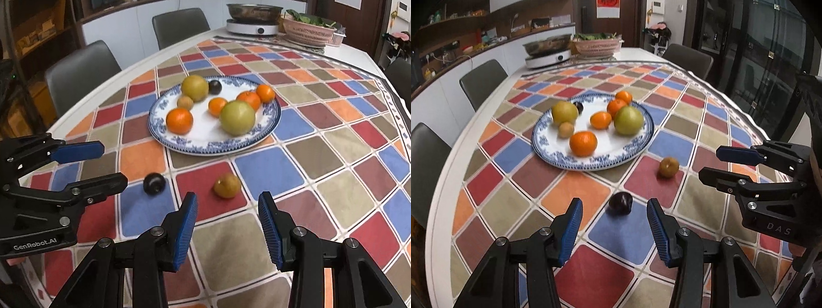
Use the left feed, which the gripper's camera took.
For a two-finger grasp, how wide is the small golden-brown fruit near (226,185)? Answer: Around 1.2 inches across.
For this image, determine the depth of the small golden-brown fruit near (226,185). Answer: About 7.1 inches from the camera.
